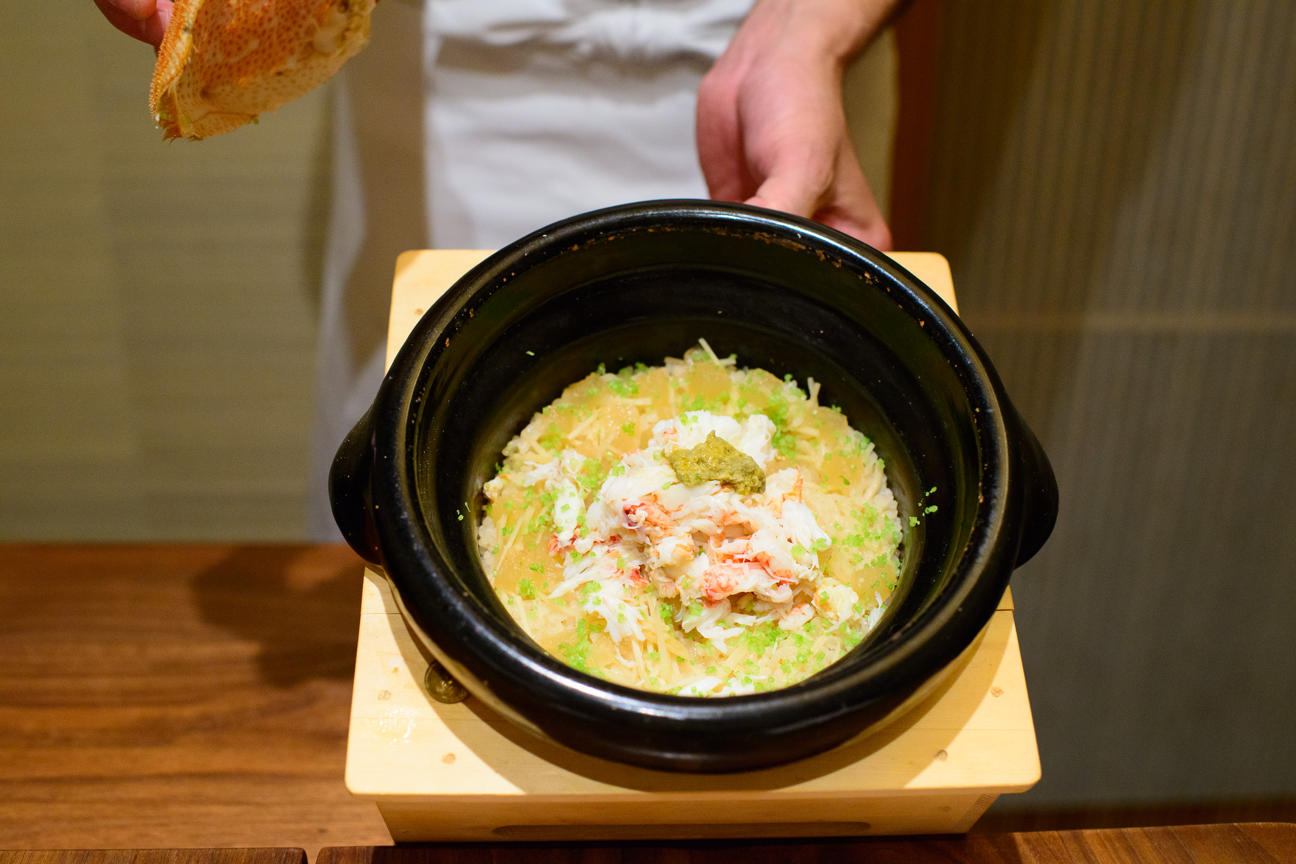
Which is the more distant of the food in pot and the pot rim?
food in pot
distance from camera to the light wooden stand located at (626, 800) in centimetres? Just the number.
49.2
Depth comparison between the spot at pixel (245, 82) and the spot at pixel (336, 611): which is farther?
spot at pixel (336, 611)
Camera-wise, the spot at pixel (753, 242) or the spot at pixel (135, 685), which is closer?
spot at pixel (753, 242)
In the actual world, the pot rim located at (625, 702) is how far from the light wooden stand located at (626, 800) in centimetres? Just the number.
6.7
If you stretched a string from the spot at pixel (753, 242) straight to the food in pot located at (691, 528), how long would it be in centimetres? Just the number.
13.4
